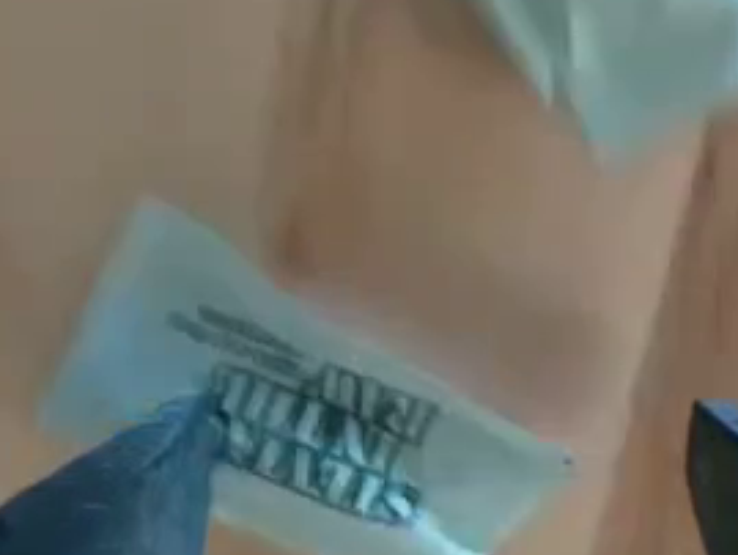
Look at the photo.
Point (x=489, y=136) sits 4.1 inches from the camera.
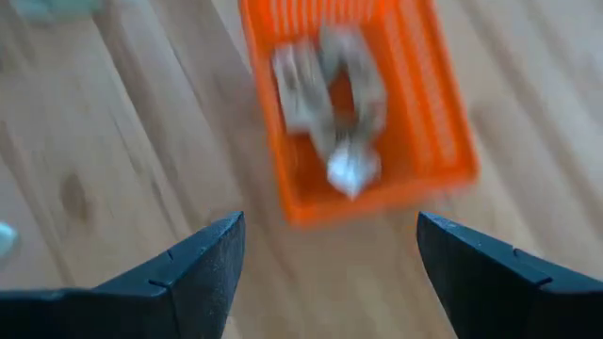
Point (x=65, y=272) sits 8.4 inches from the camera.
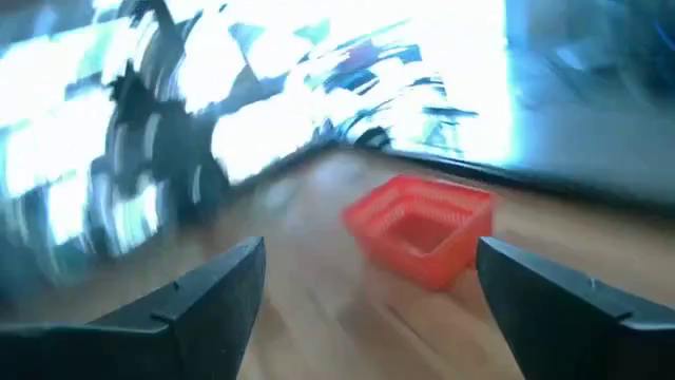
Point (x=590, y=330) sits 2.5 inches from the camera.
